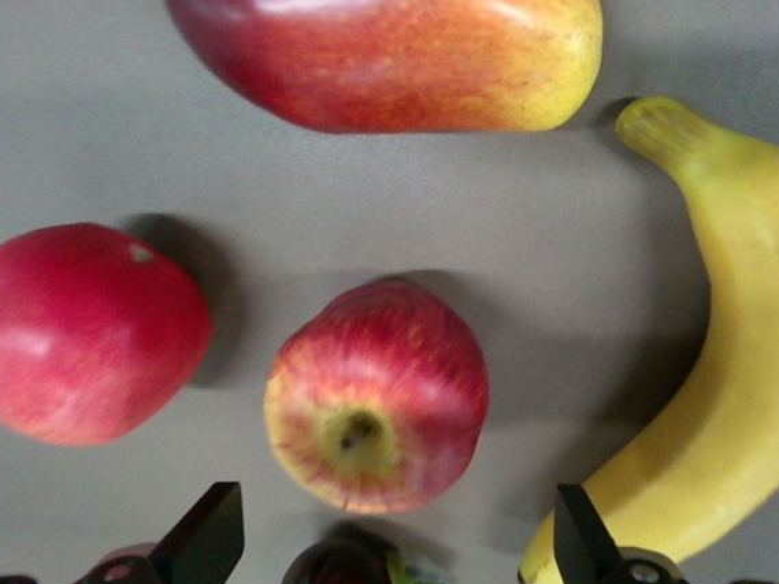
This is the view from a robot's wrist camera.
Prompt: In the camera's view, which way, right or left, should the plain red fruit at (92,333) be pushed to move it away from the gripper?
(a) right
(b) left
Response: (b) left

Prompt: To line the plain red fruit at (92,333) up horizontally with the apple in the image, which way should it slide, left or right?
(a) right
(b) left
Response: (a) right

